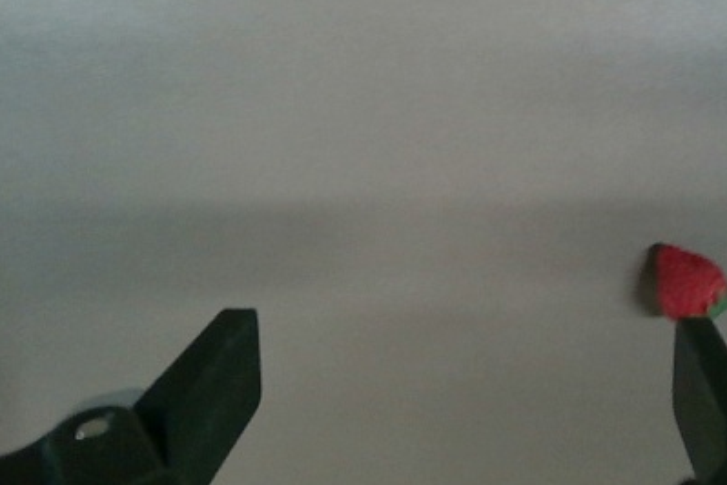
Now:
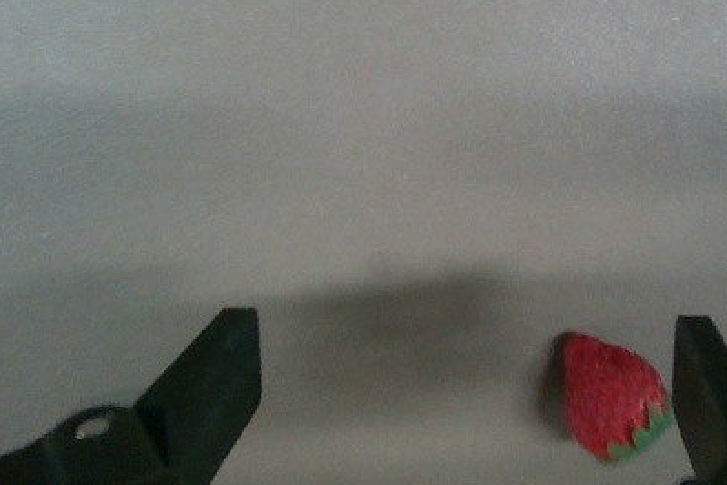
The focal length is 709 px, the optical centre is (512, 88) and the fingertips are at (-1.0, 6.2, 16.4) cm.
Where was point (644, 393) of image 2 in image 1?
[714, 283]
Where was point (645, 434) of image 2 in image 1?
[715, 309]
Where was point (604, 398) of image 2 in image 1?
[687, 285]
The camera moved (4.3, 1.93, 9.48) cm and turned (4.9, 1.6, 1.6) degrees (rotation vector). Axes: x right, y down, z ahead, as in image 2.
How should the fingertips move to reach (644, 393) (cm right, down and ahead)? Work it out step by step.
Same point in image 1: (714, 283)
Lens distortion: small
Without the rotation = (714, 283) rotated by (-4.9, -1.6, -1.6) degrees = (704, 343)
Parallax in x = 704 − 644 = 60 px
Pixels from centre = 704 − 512 = 192 px
Depth = (focal length × move right − pixels from centre × move ahead) / parallax = (709 × 4.3 − 192 × 9.48) / 60 = (3048.7 − 1820.16) / 60 = 1228.54 / 60 = 20.5 cm
Right of the camera = (x − centre x) × depth / focal length = (644 − 512) × 20.5 / 709 = 3.8 cm
Down from the camera = (y − centre y) × depth / focal length = (393 − 88) × 20.5 / 709 = 8.8 cm
Offset = (right, down, depth) − fingertips = (3.8, 8.8, 20.5) − (-1.0, 6.2, 16.4) = (4.8, 2.6, 4.1) cm
Would the fingertips close on that exact spot? no
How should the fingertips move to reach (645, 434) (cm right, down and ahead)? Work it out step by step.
Same point in image 1: (715, 309)
Lens distortion: small
Without the rotation = (715, 309) rotated by (-4.9, -1.6, -1.6) degrees = (707, 370)
Parallax in y = 370 − 434 = -64 px
Pixels from centre = 370 − 88 = 282 px
Depth = (focal length × move down − pixels from centre × move ahead) / parallax = (709 × 1.93 − 282 × 9.48) / (-64) = (1368.37 − 2673.36) / (-64) = -1304.99 / (-64) = 20.4 cm
Right of the camera = (x − centre x) × depth / focal length = (645 − 512) × 20.4 / 709 = 3.8 cm
Down from the camera = (y − centre y) × depth / focal length = (434 − 88) × 20.4 / 709 = 10.0 cm
Offset = (right, down, depth) − fingertips = (3.8, 10.0, 20.4) − (-1.0, 6.2, 16.4) = (4.8, 3.8, 4.0) cm
Would the fingertips close on that exact spot? no
